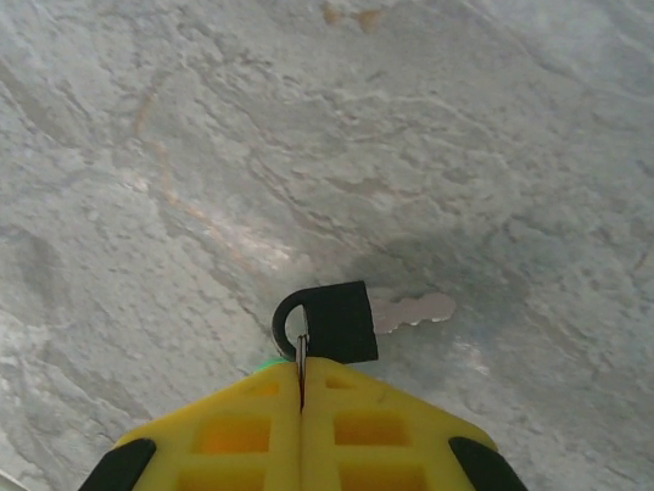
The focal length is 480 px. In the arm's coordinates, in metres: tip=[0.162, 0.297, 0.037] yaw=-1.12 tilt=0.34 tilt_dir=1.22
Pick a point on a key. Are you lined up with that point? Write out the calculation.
Key: pixel (333, 322)
Spot straight below the gripper: (317, 349)
Offset right in the picture ≈ 0.003 m
Offset up in the picture ≈ 0.006 m
Picture right, in the arm's axes = (cos(yaw), sin(yaw)) = (cos(-1.12), sin(-1.12)) = (0.436, -0.900)
Picture up, in the arm's axes = (-sin(yaw), cos(yaw)) = (0.900, 0.436)
Move = offset right * picture right + offset up * picture up = 0.003 * (0.436, -0.900) + 0.006 * (0.900, 0.436) = (0.007, 0.000) m
New position = tip + move = (0.162, 0.297) + (0.007, 0.000) = (0.169, 0.297) m
Length of the move = sqrt(0.007^2 + 0.000^2) = 0.007 m
Lined up (within 0.02 m)? 0.007 < 0.02, so yes
